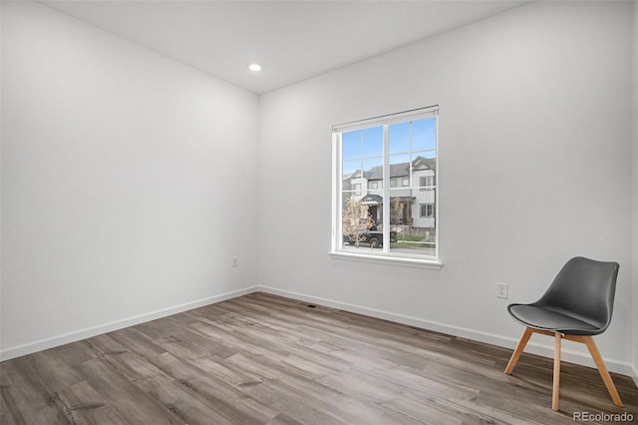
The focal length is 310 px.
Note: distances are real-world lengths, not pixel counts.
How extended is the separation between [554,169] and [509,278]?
93 cm

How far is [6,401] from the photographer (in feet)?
6.03

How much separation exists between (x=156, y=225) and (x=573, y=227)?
3758 mm

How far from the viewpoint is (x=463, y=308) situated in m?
2.76

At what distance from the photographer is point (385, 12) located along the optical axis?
8.53 ft

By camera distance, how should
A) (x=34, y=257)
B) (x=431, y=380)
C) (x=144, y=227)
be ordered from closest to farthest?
(x=431, y=380) → (x=34, y=257) → (x=144, y=227)

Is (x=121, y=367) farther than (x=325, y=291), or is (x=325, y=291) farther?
(x=325, y=291)

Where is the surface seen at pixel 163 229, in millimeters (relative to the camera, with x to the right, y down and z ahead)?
(-1675, 189, 3326)

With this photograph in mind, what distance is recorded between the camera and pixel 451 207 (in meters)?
2.84

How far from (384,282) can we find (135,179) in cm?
275

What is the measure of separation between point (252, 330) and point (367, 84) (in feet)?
9.28

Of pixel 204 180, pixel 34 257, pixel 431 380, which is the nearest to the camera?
pixel 431 380

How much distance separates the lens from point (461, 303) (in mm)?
2770

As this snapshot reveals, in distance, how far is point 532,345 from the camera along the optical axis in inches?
95.9

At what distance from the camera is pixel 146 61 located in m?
3.19

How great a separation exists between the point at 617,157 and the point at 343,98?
2.49 m

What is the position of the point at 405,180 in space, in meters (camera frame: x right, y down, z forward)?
(0.90, -0.34, 3.22)

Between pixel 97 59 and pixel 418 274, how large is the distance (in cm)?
363

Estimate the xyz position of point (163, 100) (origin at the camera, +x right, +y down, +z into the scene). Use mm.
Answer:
(-1680, -1215, 3336)

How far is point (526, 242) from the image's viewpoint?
97.7 inches

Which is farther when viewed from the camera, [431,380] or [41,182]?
[41,182]

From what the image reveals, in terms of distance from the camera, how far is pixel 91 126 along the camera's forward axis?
279 centimetres

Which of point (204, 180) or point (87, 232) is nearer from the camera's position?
point (87, 232)
